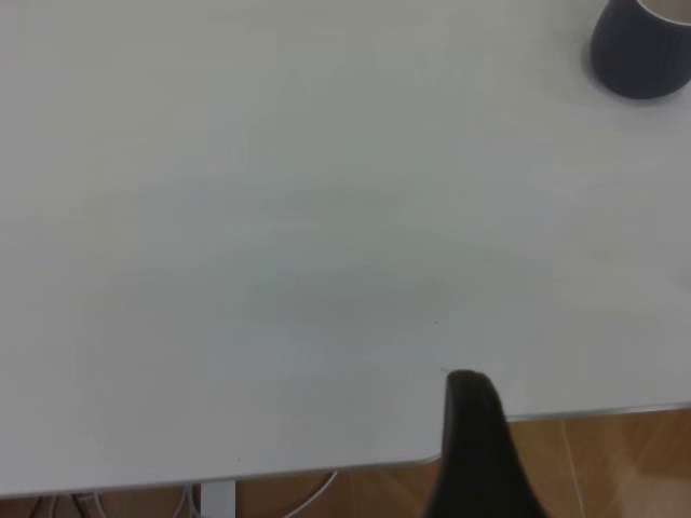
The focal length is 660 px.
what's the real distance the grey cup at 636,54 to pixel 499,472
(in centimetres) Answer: 44.9 centimeters.
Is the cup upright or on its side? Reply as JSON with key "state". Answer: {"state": "upright"}
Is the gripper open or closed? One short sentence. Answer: I can't tell, because only one dark finger-like part is visible.
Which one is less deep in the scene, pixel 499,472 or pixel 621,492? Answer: Pixel 499,472.
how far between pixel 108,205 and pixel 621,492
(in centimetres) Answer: 126.2 centimeters.
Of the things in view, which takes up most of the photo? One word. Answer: Table
